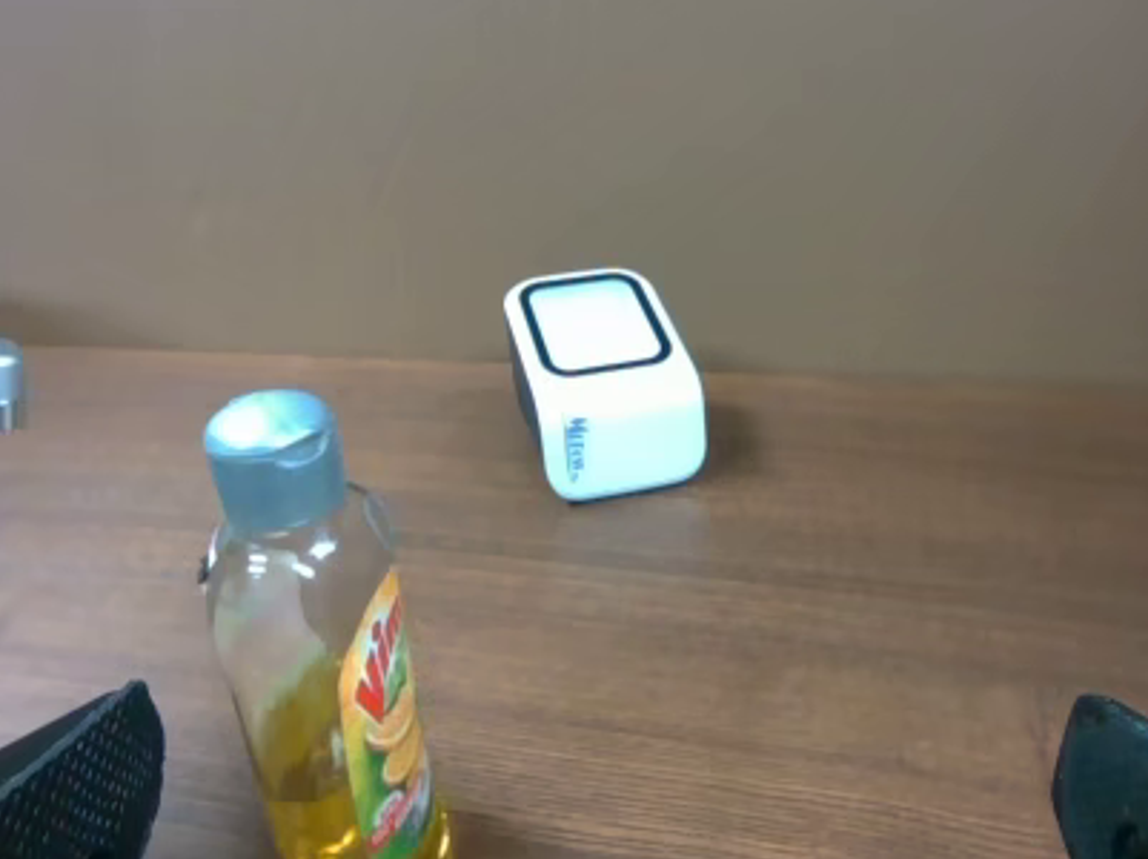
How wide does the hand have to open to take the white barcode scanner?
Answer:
9.4 centimetres.
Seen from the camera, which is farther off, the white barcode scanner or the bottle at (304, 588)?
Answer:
The white barcode scanner.
